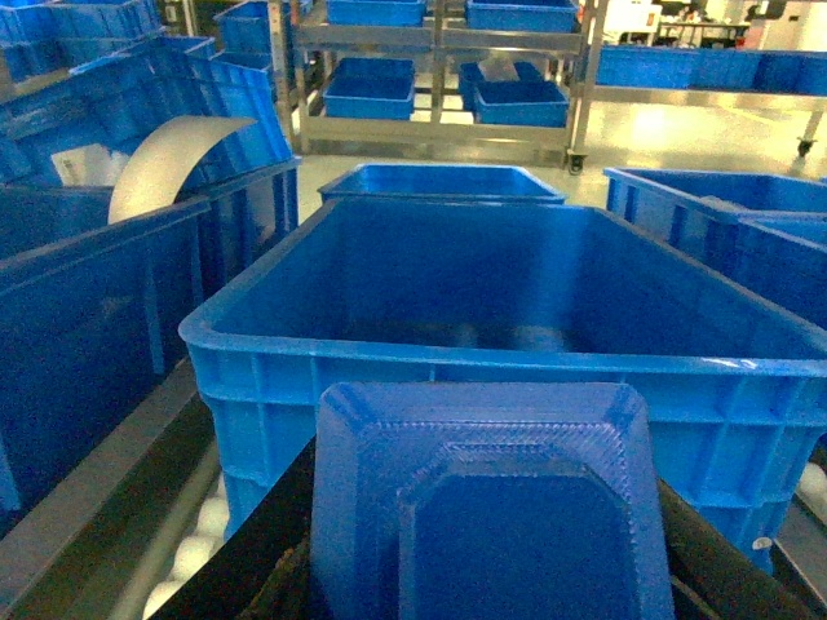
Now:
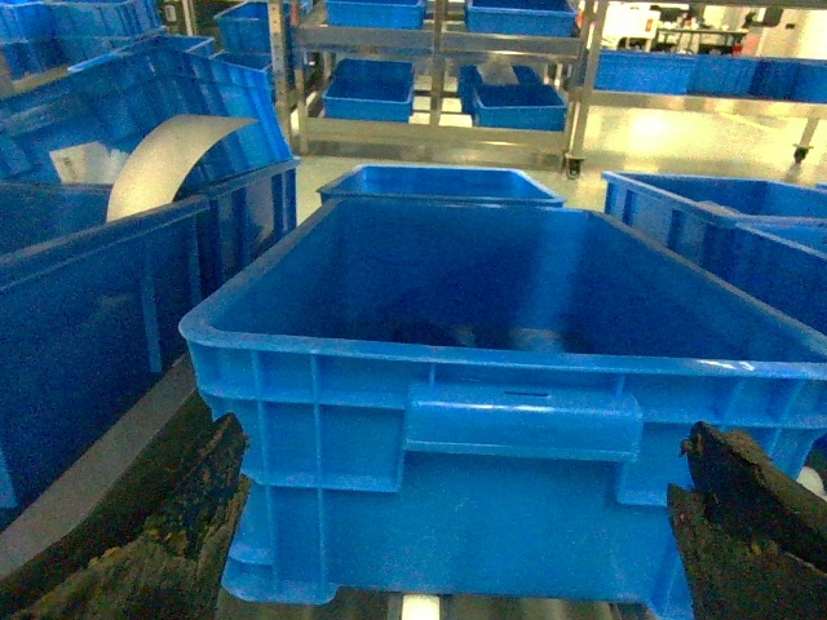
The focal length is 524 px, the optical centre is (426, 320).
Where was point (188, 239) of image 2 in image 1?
[189, 240]
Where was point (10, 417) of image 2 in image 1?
[14, 421]
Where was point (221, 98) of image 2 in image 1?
[222, 99]
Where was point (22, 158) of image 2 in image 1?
[24, 161]
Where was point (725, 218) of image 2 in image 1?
[728, 214]
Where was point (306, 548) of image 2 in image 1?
hidden
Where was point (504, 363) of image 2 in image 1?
[504, 364]
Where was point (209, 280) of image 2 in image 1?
[211, 282]
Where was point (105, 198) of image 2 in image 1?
[106, 200]
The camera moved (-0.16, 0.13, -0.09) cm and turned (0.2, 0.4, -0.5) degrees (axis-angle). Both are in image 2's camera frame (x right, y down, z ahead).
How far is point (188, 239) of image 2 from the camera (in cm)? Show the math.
Same point in image 1: (189, 240)
Lens distortion: small
Corrected for the turn = (189, 240) rotated by (-0.2, -0.4, 0.5) degrees = (185, 240)
Shift in x = 185 − 188 = -3 px, too small to triangulate
Estimated depth ≈ 56.7 cm
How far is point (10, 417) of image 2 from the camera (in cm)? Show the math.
Same point in image 1: (14, 421)
Lens distortion: small
Corrected for the turn = (14, 421) rotated by (-0.2, -0.4, 0.5) degrees = (7, 420)
Shift in x = 7 − 10 = -3 px, too small to triangulate
Estimated depth ≈ 32.8 cm
